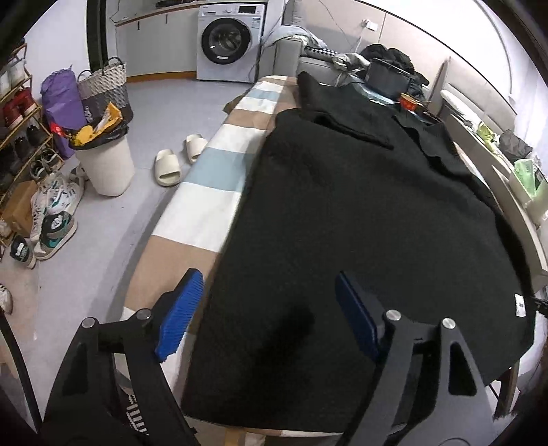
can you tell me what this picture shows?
a dark garment is laid out on a checked cloth in a cluttered room, with black gripper fingers in the foreground and shoes, bags and a washer around.

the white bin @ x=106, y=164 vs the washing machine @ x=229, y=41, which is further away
the washing machine

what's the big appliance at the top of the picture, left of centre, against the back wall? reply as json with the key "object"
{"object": "washing machine"}

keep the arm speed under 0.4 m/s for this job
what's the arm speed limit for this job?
the arm speed has to stay under 0.4 m/s.

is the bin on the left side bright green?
no, it's white

